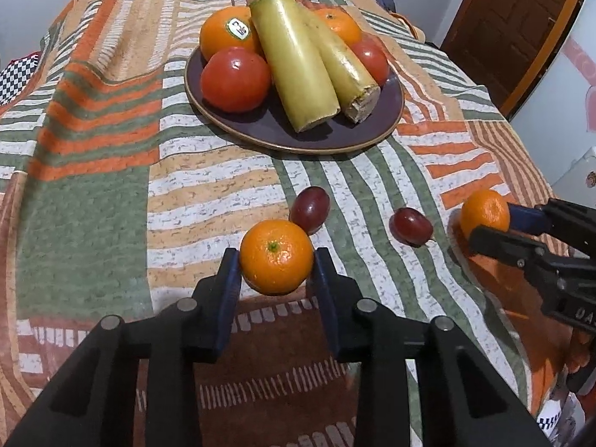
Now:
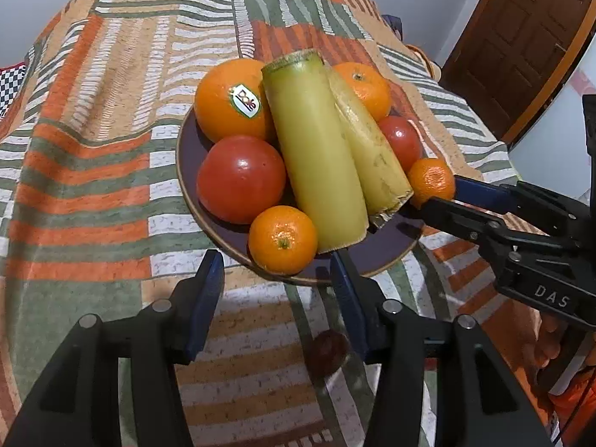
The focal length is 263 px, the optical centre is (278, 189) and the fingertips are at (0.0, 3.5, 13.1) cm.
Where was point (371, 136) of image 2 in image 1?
[336, 45]
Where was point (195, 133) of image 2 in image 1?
[199, 60]
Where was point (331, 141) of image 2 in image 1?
[302, 43]
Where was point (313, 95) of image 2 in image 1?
[287, 14]
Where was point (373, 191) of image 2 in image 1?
[342, 83]
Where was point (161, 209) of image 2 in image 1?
[171, 112]
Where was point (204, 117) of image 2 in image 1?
[206, 44]
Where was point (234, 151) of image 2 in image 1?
[229, 56]
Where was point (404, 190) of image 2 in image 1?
[369, 83]
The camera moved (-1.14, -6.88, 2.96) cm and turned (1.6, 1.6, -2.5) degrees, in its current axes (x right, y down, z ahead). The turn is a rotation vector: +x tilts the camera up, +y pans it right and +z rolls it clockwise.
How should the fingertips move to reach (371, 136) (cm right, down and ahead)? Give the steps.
In image 1: (336, 45)
Lens distortion: too large to triangulate
Depth ≈ 14.7 cm
Right of the camera ≈ 5.5 cm
Down from the camera ≈ -3.2 cm
Offset = (right, down, depth) - fingertips = (5.5, -3.2, 14.7) - (0.0, 3.5, 13.1) = (5.5, -6.7, 1.6) cm
Between the fingers? no
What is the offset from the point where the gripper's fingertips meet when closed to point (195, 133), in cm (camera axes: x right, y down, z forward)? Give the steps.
In image 1: (199, 60)
Lens distortion: too large to triangulate
Depth ≈ 17.5 cm
Right of the camera ≈ -5.8 cm
Down from the camera ≈ -3.9 cm
Offset = (right, down, depth) - fingertips = (-5.8, -3.9, 17.5) - (0.0, 3.5, 13.1) = (-5.8, -7.4, 4.4) cm
Between the fingers? no
